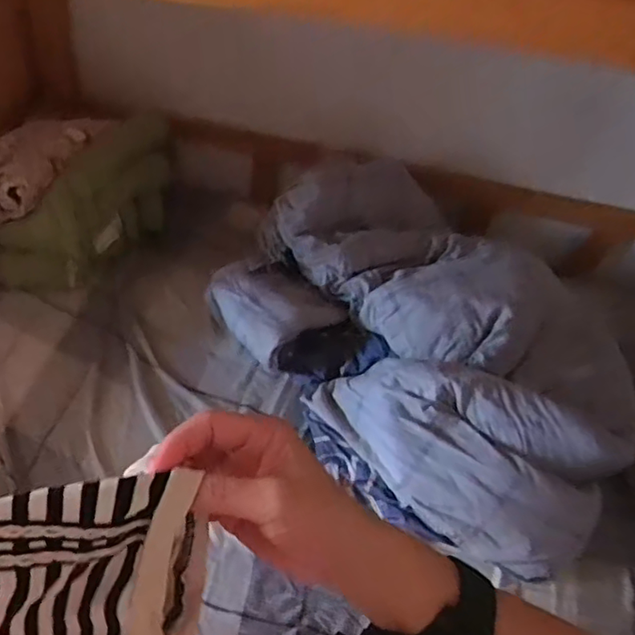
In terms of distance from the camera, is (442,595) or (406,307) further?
(406,307)

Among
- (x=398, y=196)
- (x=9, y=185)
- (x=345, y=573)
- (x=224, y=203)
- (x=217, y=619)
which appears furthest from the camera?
(x=224, y=203)

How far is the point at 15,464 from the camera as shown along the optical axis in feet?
3.363

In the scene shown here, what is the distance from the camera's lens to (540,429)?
1.117m

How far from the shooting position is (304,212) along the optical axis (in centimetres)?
135.2

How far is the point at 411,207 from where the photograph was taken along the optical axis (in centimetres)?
156.1

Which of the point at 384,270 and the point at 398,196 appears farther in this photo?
the point at 398,196

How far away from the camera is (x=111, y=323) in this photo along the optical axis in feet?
4.387

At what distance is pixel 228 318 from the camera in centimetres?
128.7

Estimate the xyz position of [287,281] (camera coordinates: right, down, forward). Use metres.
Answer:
(-0.076, -0.078, 1.420)

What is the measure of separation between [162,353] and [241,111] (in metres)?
1.207

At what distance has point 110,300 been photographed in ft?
4.510

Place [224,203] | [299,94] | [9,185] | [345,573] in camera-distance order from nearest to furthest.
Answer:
[345,573], [9,185], [224,203], [299,94]

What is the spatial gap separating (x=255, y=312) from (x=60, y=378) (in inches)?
17.28

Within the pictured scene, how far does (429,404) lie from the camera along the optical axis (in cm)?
109.9

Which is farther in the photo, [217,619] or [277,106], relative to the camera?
[277,106]

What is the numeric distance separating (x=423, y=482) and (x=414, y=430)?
0.092m

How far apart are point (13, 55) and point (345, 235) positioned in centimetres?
82.7

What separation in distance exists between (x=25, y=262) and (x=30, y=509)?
1.244 meters

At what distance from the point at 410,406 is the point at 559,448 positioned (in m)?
0.269

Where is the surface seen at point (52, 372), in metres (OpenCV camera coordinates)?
(-0.566, 0.112, 1.198)

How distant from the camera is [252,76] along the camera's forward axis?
2.168 m

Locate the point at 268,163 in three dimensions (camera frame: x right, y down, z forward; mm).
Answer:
(-142, -396, 1691)
